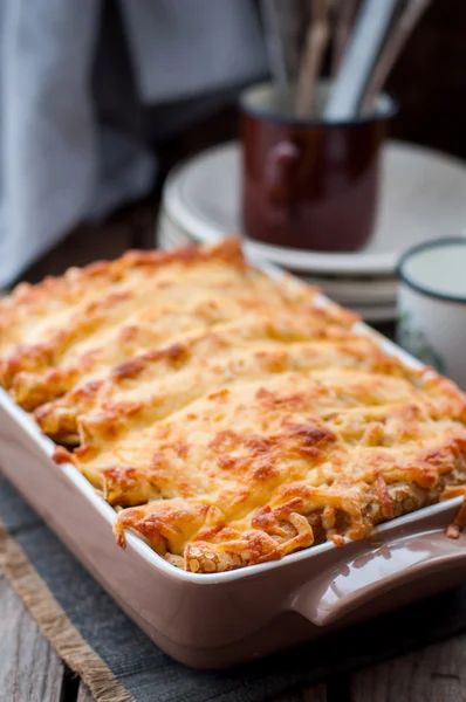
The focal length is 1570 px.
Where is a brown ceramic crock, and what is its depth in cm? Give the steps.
Position in the image: (309, 173)
Opposite edges: (259, 84), (351, 249)
Span in pixels = sqrt((351 - 259)^2 + (249 - 84)^2) = 189 px
True span: about 10.5 cm
Distance from the camera = focal length * true span / span in pixels = 1570 * 10.5 / 189 = 87.2 cm
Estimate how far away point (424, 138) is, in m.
1.044
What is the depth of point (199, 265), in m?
0.758
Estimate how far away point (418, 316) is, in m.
0.753
